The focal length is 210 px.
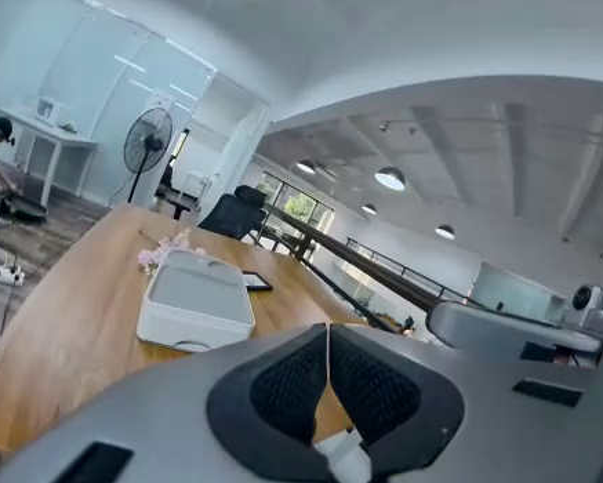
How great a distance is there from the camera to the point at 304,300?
80.4cm

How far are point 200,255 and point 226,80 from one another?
2.984m

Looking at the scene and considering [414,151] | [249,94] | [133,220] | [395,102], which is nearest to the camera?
[133,220]

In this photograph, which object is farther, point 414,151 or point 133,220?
point 414,151

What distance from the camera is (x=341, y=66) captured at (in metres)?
1.949

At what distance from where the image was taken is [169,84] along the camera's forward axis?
2.009 m

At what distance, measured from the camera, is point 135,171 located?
6.656 ft

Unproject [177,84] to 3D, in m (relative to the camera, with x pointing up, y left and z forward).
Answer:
(1.930, 1.625, 2.060)

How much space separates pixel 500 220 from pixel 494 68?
13.757 feet

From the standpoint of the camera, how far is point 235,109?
3.400 meters

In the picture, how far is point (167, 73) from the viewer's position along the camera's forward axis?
76.36 inches

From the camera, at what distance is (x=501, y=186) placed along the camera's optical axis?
2.588 metres

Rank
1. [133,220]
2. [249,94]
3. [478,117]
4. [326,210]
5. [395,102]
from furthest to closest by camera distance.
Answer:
[326,210], [249,94], [478,117], [395,102], [133,220]

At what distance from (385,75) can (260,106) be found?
6.890ft

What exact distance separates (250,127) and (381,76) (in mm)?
2167

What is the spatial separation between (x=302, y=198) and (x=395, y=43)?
157.02 inches

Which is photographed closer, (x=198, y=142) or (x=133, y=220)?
(x=133, y=220)

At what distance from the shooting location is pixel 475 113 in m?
1.809

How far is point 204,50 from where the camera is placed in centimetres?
200.4

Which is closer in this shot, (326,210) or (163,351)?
(163,351)

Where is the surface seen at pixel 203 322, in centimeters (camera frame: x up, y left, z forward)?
(-13.9, 16.9, 33.7)

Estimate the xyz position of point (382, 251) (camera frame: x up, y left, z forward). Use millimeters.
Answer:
(-296, -2173, 5319)

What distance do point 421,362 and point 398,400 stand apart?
0.66 inches
